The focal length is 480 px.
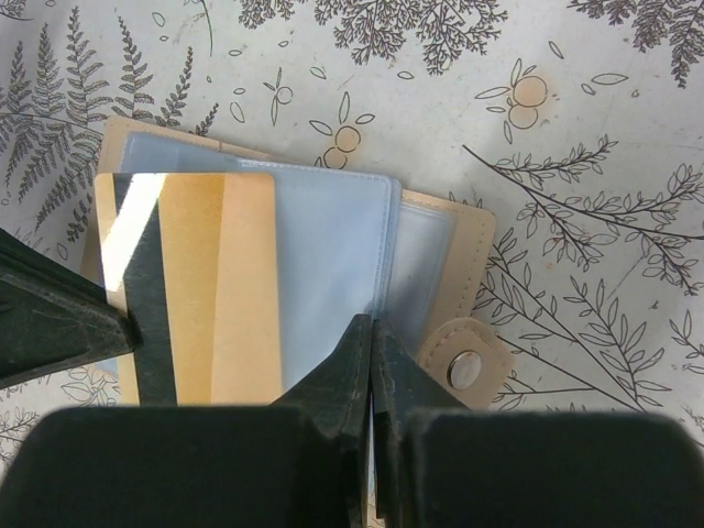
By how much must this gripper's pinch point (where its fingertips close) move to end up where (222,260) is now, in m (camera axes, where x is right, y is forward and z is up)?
(-0.047, 0.002, 0.021)

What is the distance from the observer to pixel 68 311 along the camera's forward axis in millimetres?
149

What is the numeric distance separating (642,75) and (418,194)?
0.237ft

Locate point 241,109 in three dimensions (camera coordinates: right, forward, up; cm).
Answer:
(-4.2, 18.4, 5.9)

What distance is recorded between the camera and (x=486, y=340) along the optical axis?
13.9 centimetres

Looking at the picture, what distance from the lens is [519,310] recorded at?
141 mm

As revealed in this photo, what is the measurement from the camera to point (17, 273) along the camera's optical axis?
14.5cm

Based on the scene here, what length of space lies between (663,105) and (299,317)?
0.410 ft

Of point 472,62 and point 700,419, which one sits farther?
point 472,62

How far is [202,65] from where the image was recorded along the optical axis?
192 millimetres

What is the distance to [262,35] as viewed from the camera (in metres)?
0.181

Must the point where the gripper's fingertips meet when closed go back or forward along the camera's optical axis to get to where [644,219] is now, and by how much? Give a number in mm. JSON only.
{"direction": "back", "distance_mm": 20}

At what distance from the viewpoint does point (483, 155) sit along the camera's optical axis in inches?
5.81

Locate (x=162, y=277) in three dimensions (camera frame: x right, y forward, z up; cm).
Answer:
(-5.9, 15.1, -0.4)

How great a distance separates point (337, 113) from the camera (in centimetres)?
16.8

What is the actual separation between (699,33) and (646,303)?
7.6 centimetres

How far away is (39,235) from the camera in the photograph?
224mm

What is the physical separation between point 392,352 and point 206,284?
0.234ft

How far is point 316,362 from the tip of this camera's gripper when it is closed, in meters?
0.023

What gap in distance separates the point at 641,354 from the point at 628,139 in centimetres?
6.1

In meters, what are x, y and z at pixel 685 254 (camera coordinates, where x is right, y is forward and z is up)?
(0.092, 0.125, 0.003)

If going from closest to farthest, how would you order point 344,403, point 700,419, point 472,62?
1. point 344,403
2. point 700,419
3. point 472,62

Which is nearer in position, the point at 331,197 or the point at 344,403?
the point at 344,403

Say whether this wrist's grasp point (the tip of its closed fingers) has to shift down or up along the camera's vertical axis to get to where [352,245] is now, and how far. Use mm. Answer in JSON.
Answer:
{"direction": "up", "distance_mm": 26}

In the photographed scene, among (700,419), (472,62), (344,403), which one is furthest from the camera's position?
(472,62)

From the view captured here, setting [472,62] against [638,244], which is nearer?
[638,244]
